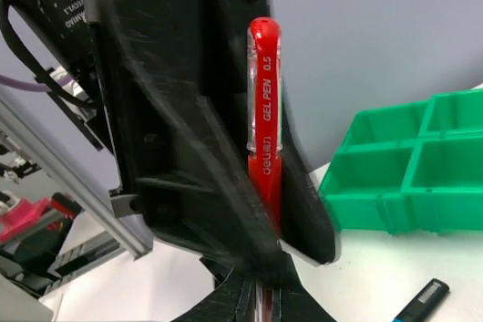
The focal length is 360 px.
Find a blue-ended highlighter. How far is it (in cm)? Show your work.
Position in the image: (424, 304)
Opposite edges: (411, 300), (427, 316)
Size in pixels = √((427 - 411)² + (316 - 300)²) = 23 px
Actual size ≈ 2.4 cm
Depth = focal length × actual size / size in pixels = 360 × 2.4 / 23 = 37.6 cm
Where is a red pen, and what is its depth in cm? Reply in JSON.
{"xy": [264, 35], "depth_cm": 8.9}
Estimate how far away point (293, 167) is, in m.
0.113
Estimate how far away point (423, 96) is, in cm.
75.2
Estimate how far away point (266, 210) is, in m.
0.104
